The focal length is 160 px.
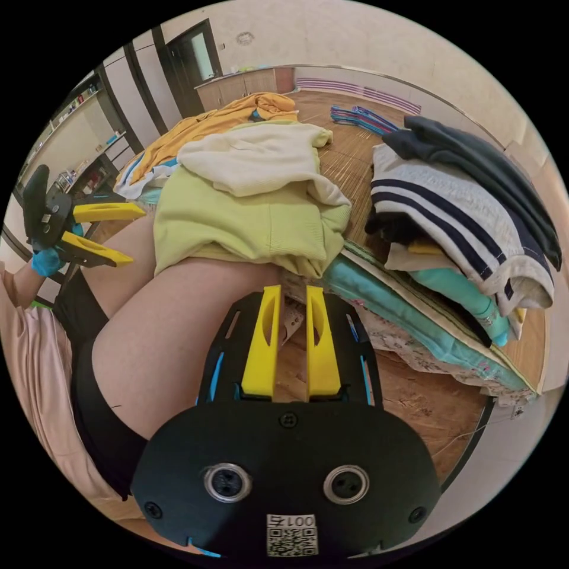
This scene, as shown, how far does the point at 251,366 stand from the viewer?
66 millimetres

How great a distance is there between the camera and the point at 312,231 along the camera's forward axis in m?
0.207

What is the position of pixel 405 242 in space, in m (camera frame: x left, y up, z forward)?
(-0.131, 0.052, 0.151)

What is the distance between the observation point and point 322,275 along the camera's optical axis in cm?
25.4

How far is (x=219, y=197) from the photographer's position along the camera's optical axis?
210 millimetres

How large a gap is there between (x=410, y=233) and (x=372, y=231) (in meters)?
0.076

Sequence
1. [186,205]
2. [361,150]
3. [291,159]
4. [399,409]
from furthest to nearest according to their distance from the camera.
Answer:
[399,409]
[361,150]
[291,159]
[186,205]

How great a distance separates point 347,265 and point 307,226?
0.082 meters

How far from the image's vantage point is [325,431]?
0.133 ft

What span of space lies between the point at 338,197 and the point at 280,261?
0.133 m

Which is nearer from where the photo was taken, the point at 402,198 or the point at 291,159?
the point at 402,198

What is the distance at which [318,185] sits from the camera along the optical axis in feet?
0.659

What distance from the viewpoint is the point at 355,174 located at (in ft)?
1.010

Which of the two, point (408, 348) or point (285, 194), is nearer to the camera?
point (285, 194)

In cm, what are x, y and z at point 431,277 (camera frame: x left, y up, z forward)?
(-17.6, 1.4, 15.6)

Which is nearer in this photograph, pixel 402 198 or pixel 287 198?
pixel 402 198

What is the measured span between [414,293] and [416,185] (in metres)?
0.166

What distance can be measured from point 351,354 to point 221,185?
0.860 feet

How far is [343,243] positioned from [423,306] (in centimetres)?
16.8

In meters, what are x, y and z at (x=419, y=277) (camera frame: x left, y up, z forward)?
(-0.164, 0.015, 0.165)

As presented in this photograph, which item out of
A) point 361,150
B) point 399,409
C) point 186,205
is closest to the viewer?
point 186,205

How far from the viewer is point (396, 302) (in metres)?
0.223

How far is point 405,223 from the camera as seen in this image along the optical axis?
0.127 m
